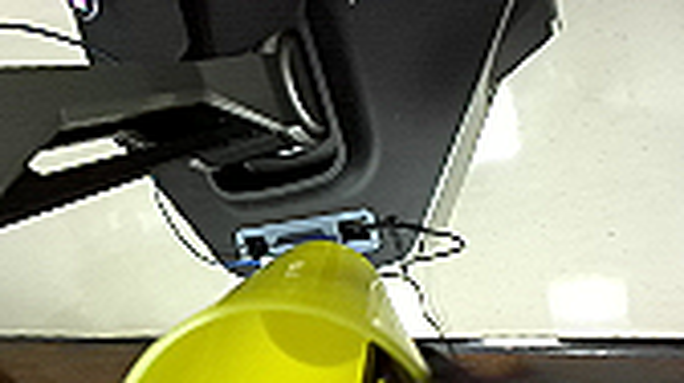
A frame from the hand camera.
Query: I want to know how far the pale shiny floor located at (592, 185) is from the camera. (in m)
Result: 0.631
